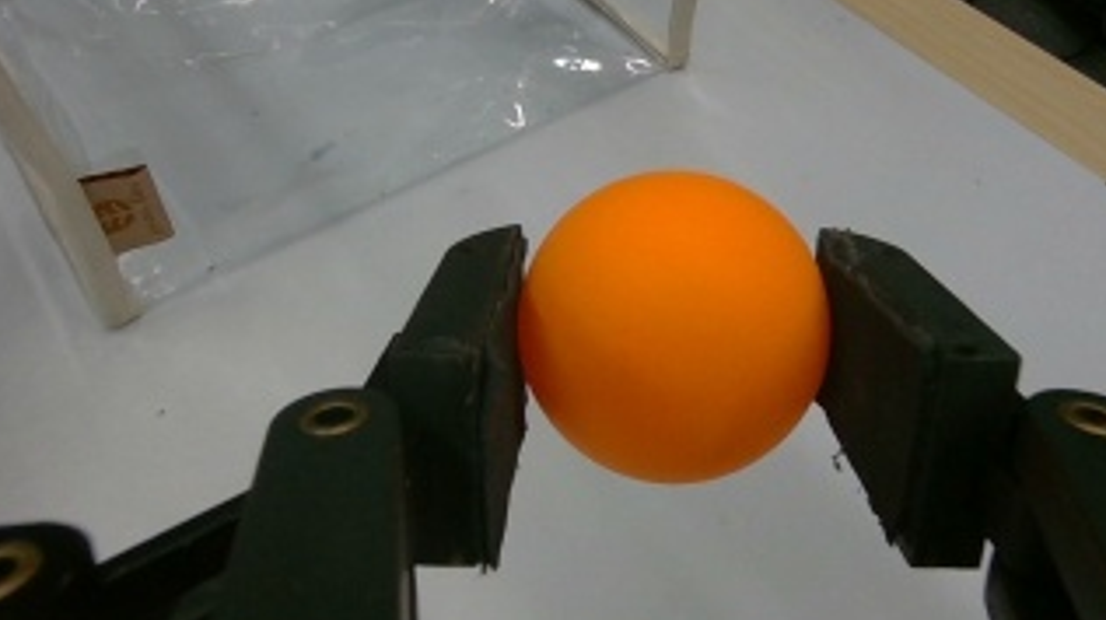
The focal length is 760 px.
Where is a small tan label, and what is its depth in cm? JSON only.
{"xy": [120, 190], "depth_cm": 21.4}
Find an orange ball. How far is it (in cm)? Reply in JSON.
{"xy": [673, 324], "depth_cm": 7.2}
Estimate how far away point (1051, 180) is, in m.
0.324
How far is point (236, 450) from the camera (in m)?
0.223
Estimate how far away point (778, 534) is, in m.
0.220
